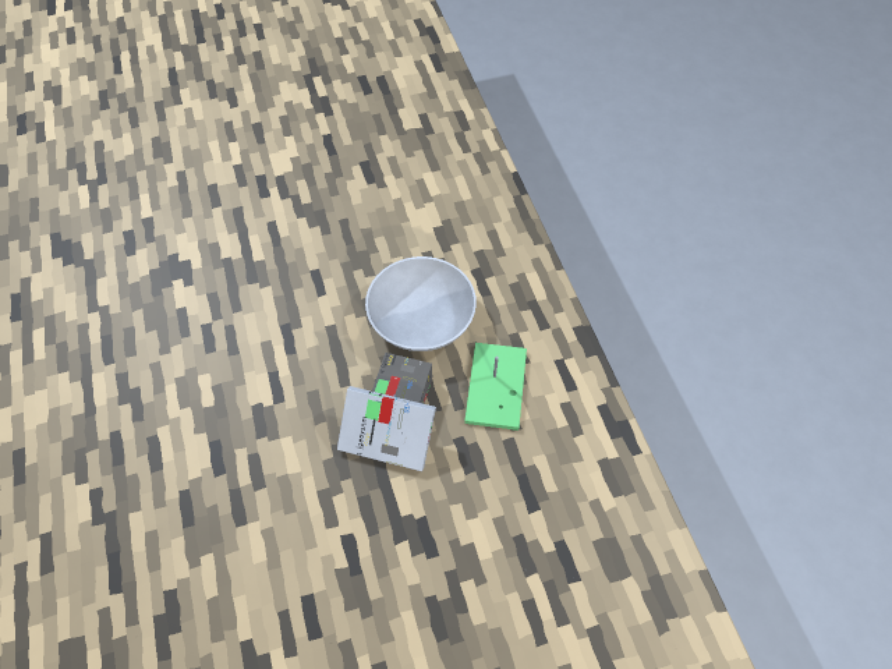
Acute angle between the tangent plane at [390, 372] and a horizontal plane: 0 deg
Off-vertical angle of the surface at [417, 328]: 90 deg
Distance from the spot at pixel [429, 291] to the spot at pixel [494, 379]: 0.16 meters
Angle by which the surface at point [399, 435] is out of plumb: 47 deg
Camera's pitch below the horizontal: 59 deg
